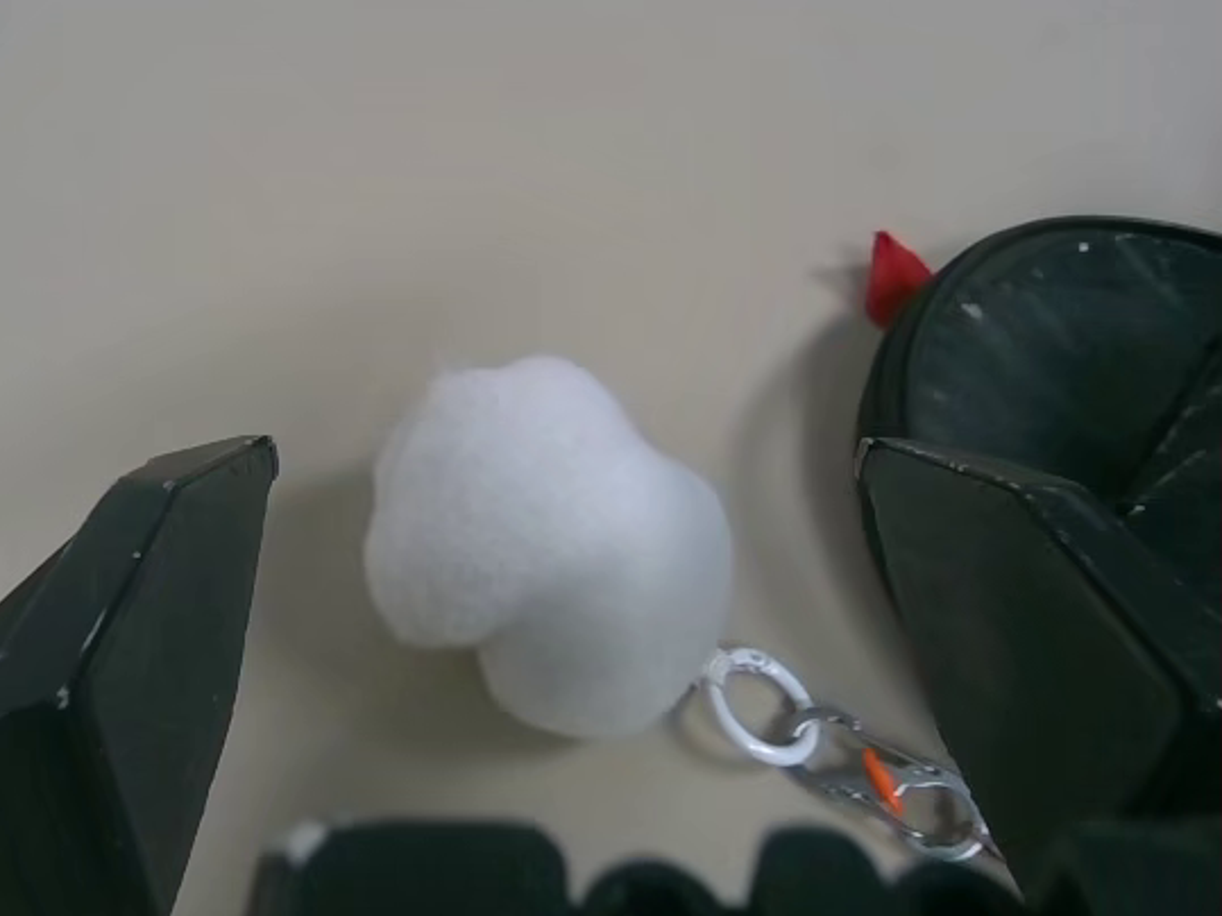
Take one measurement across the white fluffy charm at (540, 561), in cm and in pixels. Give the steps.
True size ≈ 4.2 cm
Endpoints: (479, 654), (632, 424)
Apparent size = √((632 - 479)² + (654 - 424)²) = 276 px
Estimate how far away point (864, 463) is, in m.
0.108
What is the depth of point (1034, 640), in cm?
7.2
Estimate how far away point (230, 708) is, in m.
0.086
